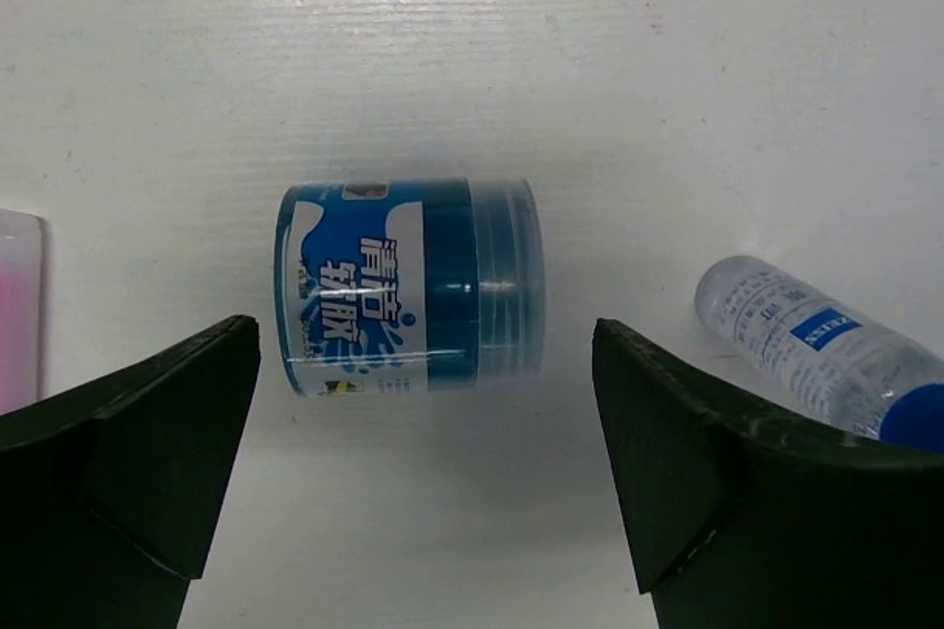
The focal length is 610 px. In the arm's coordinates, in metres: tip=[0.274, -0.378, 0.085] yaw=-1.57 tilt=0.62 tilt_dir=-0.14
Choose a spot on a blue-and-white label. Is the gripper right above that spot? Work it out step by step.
Blue-and-white label: pixel (354, 271)
Where the gripper would land: (420, 316)
Gap right in the picture ≈ -0.017 m
Gap up in the picture ≈ 0.012 m
Picture right, in the arm's axes = (cos(yaw), sin(yaw)) = (cos(-1.57), sin(-1.57)) = (0.001, -1.000)
Picture up, in the arm's axes = (-sin(yaw), cos(yaw)) = (1.000, 0.001)
Move = gap right × picture right + gap up × picture up = -0.017 × (0.001, -1.000) + 0.012 × (1.000, 0.001) = (0.012, 0.017) m
Target = tip + move = (0.274, -0.378) + (0.012, 0.017) = (0.286, -0.361) m
Length of the move = √(0.012² + 0.017²) = 0.021 m
Lined up (within 0.02 m)? 0.021 ≥ 0.02, so no
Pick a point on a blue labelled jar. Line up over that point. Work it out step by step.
Blue labelled jar: pixel (409, 284)
Where the gripper would land: (420, 316)
Gap right in the picture ≈ -0.002 m
Gap up in the picture ≈ 0.009 m
Picture right, in the arm's axes = (cos(yaw), sin(yaw)) = (cos(-1.57), sin(-1.57)) = (0.001, -1.000)
Picture up, in the arm's axes = (-sin(yaw), cos(yaw)) = (1.000, 0.001)
Move = gap right × picture right + gap up × picture up = -0.002 × (0.001, -1.000) + 0.009 × (1.000, 0.001) = (0.009, 0.002) m
Target = tip + move = (0.274, -0.378) + (0.009, 0.002) = (0.283, -0.376) m
Length of the move = √(0.009² + 0.002²) = 0.009 m
Lined up before the move (within 0.02 m)? 0.009 < 0.02, so yes
